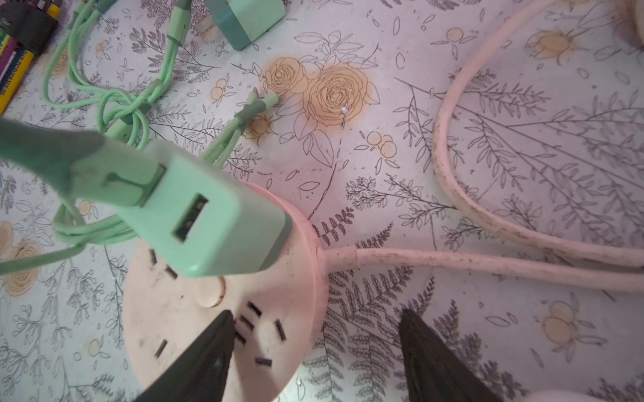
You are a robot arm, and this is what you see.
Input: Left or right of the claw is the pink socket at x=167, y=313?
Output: Left.
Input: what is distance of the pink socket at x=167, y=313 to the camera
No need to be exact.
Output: 10 centimeters.
